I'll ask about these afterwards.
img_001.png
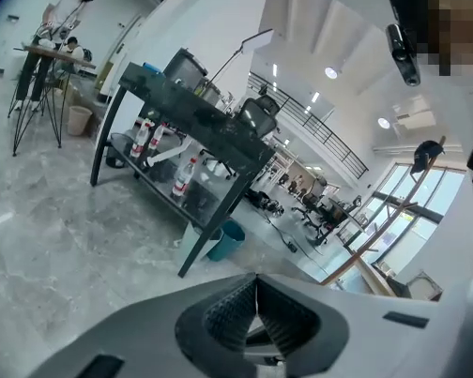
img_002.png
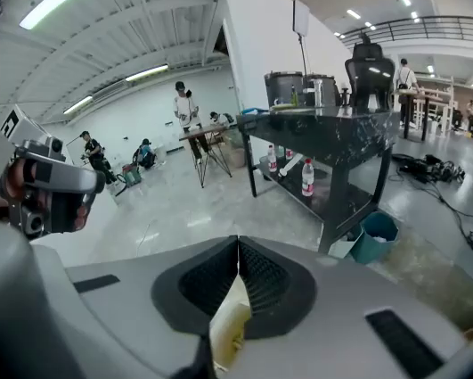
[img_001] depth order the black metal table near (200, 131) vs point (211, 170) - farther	Point (211, 170)
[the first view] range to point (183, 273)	74.0 cm
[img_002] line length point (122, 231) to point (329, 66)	495.0 cm
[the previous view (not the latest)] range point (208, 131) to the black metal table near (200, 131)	3.3 cm
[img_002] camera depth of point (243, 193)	157.7 cm
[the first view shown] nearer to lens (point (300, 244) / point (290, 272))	Point (290, 272)
